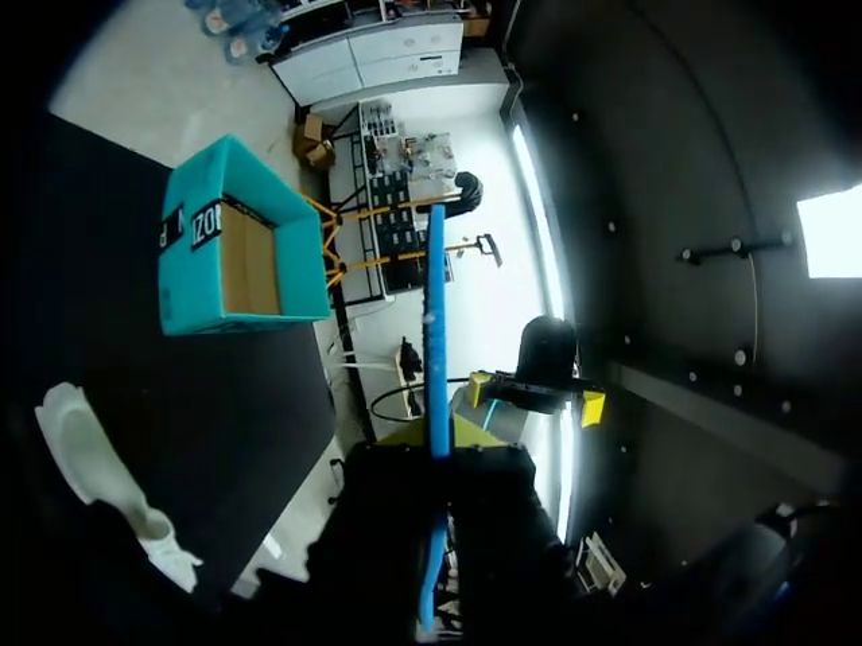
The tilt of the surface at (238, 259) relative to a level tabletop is 1°.
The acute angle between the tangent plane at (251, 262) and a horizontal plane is 1°.
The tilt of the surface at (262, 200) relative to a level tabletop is 90°.
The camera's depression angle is 1°.
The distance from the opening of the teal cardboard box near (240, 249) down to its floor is 14.8 cm.
